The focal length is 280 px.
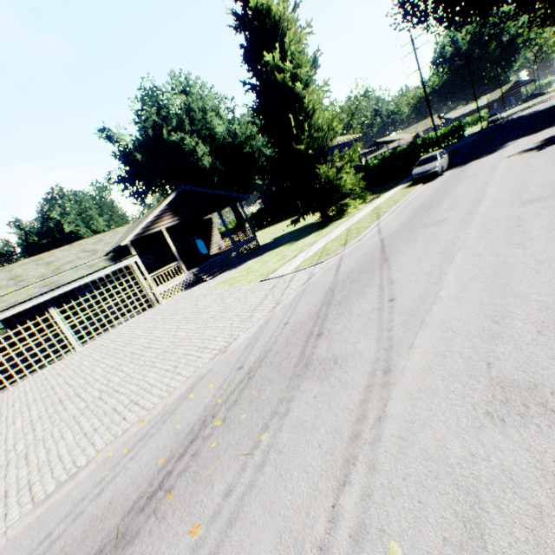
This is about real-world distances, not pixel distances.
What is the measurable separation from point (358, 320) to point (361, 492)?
352cm

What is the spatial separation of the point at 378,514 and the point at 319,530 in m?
0.59

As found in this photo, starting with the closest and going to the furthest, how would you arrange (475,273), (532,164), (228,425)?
(228,425)
(475,273)
(532,164)

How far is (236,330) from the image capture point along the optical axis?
831 cm

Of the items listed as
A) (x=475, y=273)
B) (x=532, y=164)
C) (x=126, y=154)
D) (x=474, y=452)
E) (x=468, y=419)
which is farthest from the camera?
(x=126, y=154)

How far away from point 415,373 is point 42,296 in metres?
17.4

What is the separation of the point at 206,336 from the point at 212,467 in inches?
206

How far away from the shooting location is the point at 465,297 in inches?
204

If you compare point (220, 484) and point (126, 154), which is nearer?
point (220, 484)

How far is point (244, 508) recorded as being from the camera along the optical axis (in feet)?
10.4

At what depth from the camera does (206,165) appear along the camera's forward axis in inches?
1249

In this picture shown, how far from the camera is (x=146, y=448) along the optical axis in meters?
4.92

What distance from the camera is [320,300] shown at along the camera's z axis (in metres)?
7.86

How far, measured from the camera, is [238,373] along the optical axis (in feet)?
19.7

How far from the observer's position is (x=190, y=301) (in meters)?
15.5

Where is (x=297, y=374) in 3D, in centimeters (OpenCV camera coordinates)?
(38, 179, 512)

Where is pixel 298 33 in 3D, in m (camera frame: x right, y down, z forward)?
(1.43, -16.48, 18.73)

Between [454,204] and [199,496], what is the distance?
12.9m

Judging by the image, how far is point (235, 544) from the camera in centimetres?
287

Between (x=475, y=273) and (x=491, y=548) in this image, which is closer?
(x=491, y=548)

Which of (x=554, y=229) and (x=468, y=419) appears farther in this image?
(x=554, y=229)

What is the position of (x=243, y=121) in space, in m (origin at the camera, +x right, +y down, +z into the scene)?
(-3.72, -16.92, 30.16)

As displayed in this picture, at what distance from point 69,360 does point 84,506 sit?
41.6ft
